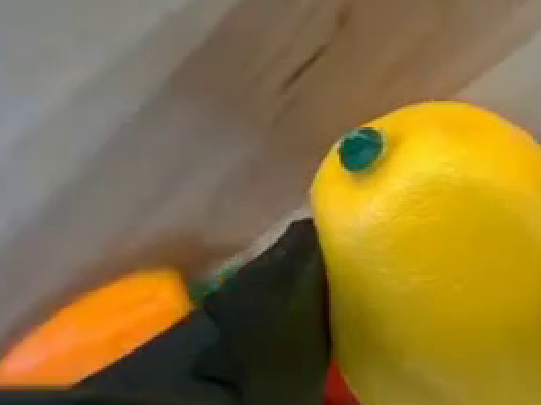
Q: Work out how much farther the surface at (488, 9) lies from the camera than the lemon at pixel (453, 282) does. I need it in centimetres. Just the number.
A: 2.1
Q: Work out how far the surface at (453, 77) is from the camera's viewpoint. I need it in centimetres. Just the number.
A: 11.8
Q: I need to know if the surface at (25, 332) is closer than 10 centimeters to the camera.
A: No.
